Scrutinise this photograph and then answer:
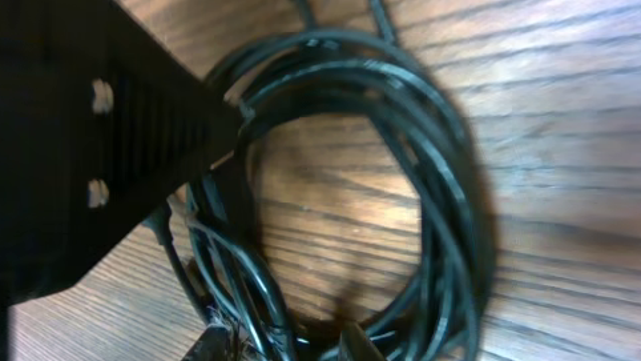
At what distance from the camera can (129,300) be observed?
227 mm

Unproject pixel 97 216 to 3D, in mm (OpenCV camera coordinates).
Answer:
(-49, 8, 92)

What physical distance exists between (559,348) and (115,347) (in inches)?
8.81

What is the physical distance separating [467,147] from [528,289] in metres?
0.04

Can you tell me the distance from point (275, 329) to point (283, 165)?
6.0 cm

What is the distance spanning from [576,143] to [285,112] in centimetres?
8.8

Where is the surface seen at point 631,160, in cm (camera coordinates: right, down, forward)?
(7.6, -0.5, 10.9)

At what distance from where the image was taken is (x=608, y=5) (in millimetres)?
109

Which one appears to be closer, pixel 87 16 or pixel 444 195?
pixel 87 16

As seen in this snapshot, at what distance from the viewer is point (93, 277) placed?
245 mm

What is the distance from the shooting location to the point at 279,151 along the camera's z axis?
165 millimetres

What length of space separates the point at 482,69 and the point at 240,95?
0.08 metres

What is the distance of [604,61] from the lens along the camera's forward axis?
110mm

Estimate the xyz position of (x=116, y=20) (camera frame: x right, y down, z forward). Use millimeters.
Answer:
(-44, -34, 90)

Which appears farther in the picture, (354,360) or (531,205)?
(531,205)

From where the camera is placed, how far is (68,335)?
0.27m

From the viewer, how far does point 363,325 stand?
150 mm

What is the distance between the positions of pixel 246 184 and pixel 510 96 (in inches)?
3.86

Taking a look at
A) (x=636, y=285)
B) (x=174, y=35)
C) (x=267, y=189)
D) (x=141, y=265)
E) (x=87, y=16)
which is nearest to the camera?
(x=87, y=16)

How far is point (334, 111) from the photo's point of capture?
0.474 feet

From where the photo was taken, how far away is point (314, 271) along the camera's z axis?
0.16 metres

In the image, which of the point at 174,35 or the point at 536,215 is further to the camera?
the point at 174,35

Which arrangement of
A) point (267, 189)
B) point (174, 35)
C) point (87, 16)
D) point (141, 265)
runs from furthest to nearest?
1. point (141, 265)
2. point (174, 35)
3. point (267, 189)
4. point (87, 16)
